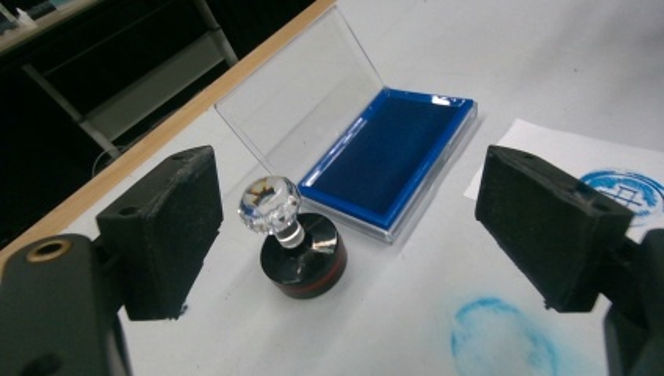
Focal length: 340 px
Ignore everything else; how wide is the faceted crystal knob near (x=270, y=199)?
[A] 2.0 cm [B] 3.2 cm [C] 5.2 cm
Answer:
B
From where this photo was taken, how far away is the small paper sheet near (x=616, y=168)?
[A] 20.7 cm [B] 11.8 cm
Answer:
A
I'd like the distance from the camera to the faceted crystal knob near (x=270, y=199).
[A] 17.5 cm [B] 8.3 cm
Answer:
A
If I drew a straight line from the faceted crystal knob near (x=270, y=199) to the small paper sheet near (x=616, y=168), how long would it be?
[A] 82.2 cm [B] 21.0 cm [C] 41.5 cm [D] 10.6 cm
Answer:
B
